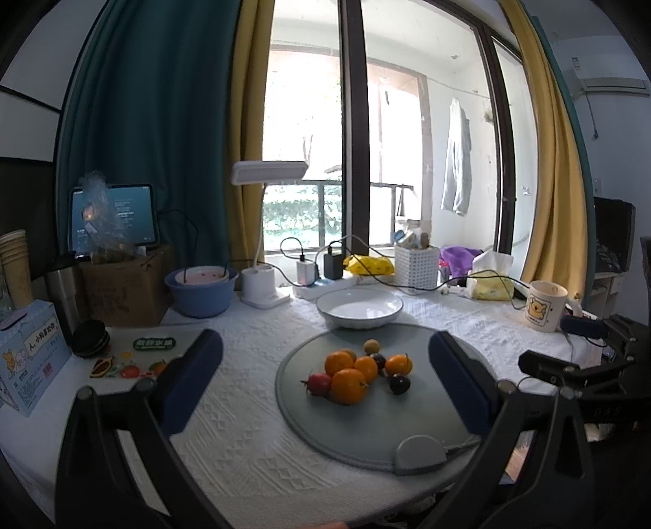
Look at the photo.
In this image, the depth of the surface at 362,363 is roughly 297 mm.
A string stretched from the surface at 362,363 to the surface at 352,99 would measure 725 mm.
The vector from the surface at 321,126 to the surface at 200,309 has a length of 728 mm.
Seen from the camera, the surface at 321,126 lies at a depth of 809 mm.
